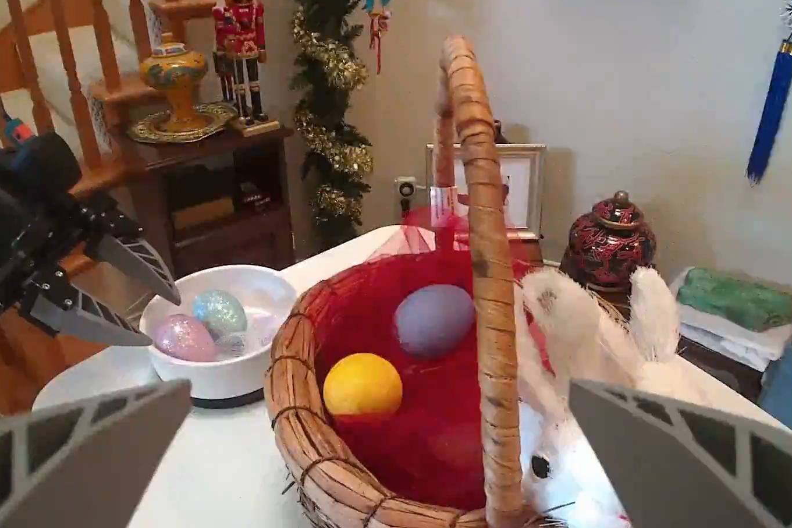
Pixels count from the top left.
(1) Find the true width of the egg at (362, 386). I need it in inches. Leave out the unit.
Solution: 1.6
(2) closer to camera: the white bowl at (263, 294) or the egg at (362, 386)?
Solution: egg
